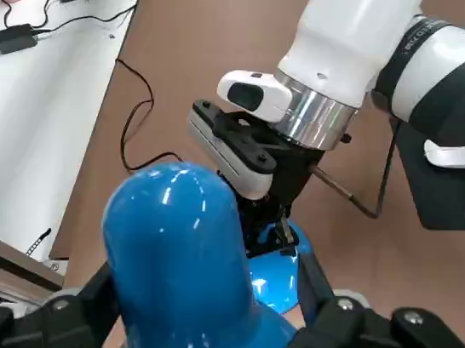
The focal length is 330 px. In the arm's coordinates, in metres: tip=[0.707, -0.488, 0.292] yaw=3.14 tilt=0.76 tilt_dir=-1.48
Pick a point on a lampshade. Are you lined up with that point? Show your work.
Lampshade: at (177, 243)
Where the gripper would land if it went straight down: (216, 261)
Gap right in the image ~ -0.005 m
Gap up in the image ~ -0.011 m (measured parallel to the ground, though from here the point appears above the landing spot)
Image right, in the arm's axes = (cos(yaw), sin(yaw)) = (cos(3.14), sin(3.14)) = (-1.000, 0.002)
Image up, in the arm's axes = (-sin(yaw), cos(yaw)) = (-0.002, -1.000)
Move = gap right * image right + gap up * image up = -0.005 * (-1.000, 0.002) + (-0.011) * (-0.002, -1.000) = (0.005, 0.011) m
Target = tip + move = (0.707, -0.488) + (0.005, 0.011) = (0.712, -0.477) m
Length of the move = sqrt(0.005**2 + 0.011**2) = 0.012 m
Lined up (within 0.02 m)? 0.012 < 0.02, so yes
